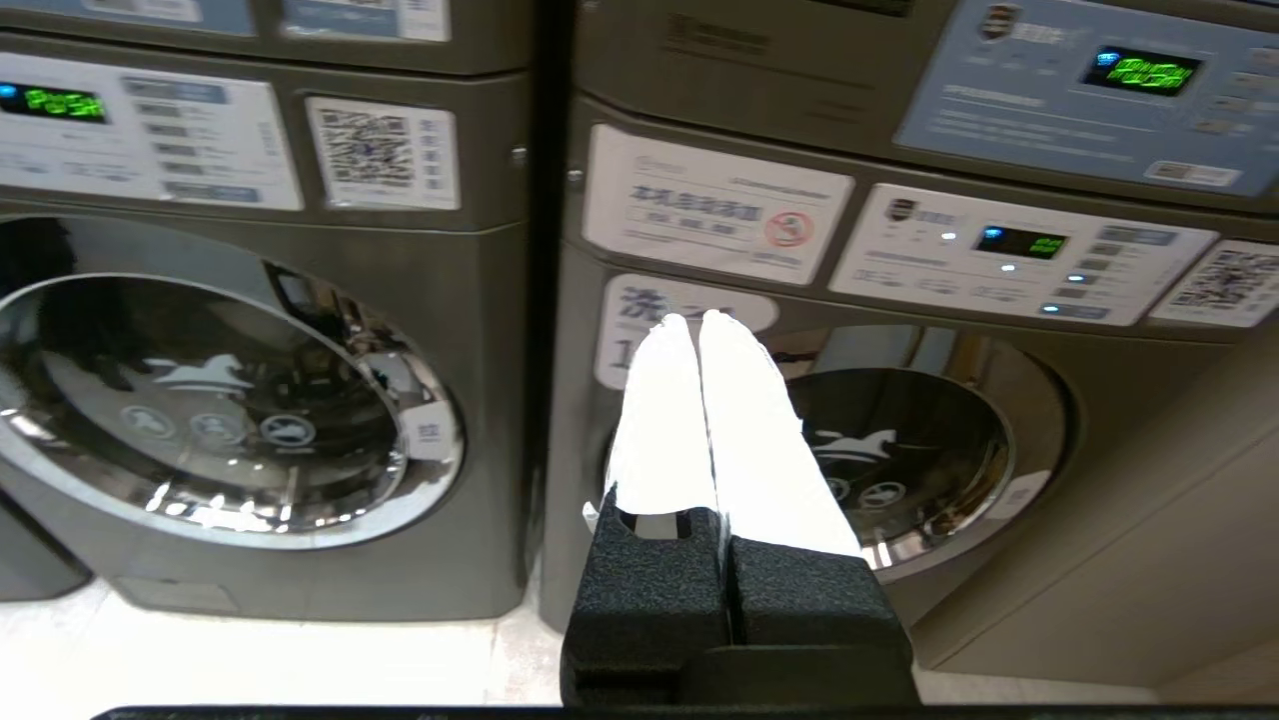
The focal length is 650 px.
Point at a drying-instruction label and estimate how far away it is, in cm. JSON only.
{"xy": [690, 206], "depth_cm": 49.9}
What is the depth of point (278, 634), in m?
1.10
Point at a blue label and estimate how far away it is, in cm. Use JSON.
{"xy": [1165, 121], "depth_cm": 43.0}
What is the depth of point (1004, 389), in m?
0.65
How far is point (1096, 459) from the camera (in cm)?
76.1
